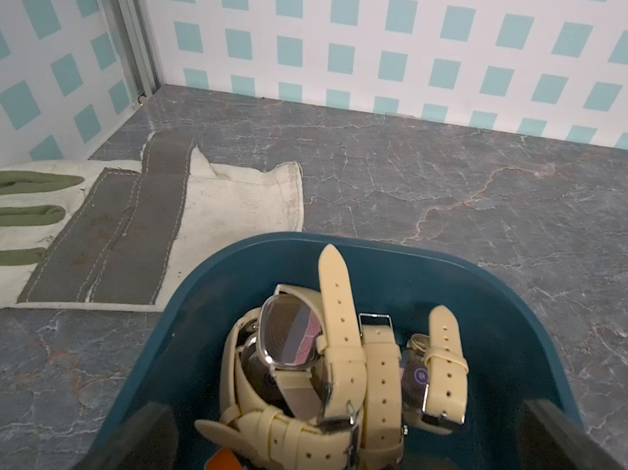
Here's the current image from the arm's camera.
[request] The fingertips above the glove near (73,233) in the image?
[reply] no
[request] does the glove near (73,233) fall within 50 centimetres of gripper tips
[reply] yes
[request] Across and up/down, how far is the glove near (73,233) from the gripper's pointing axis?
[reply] left: 18.5 centimetres and down: 3.0 centimetres
